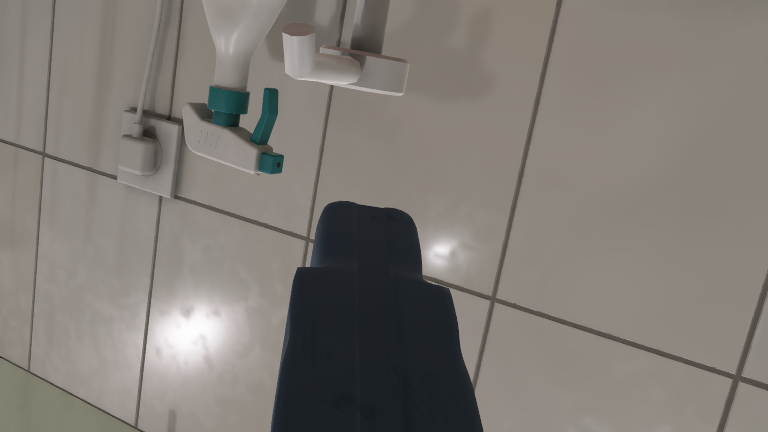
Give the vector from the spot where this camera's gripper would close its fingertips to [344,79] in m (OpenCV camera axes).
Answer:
(-0.005, -0.047, 0.036)

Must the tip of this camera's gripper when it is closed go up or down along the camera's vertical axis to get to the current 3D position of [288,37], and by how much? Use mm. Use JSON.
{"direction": "up", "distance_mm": 51}

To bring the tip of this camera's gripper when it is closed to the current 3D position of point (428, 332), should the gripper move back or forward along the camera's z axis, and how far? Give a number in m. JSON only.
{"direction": "back", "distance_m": 0.045}

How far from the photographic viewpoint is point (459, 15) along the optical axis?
23.49 inches

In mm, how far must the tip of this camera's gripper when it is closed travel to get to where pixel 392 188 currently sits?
494

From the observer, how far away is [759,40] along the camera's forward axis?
497mm

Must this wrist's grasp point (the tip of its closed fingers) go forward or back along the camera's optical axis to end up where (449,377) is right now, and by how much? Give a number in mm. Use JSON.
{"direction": "back", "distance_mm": 54}

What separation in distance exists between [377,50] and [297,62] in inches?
2.06

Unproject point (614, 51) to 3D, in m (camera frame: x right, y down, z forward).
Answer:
(0.182, -0.130, 0.542)

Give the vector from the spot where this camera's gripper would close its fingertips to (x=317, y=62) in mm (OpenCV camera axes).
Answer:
(-11, -47, 14)

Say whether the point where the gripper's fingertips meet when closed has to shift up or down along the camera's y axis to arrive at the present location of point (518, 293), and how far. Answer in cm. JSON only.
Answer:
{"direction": "down", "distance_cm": 5.8}

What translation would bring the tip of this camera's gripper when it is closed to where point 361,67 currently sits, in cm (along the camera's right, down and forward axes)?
(-0.1, -5.3, 4.6)

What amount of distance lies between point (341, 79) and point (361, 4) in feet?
0.10

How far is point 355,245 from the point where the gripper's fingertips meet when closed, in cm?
2.5

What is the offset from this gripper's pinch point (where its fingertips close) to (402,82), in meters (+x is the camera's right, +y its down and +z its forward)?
(0.011, -0.050, 0.055)

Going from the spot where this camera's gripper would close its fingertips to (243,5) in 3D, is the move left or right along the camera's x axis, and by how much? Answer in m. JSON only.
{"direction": "left", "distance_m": 0.103}

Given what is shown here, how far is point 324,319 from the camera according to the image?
0.11 meters

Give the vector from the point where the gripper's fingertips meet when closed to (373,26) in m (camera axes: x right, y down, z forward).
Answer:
(0.002, -0.066, 0.053)

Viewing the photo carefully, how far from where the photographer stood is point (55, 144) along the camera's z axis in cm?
85.1
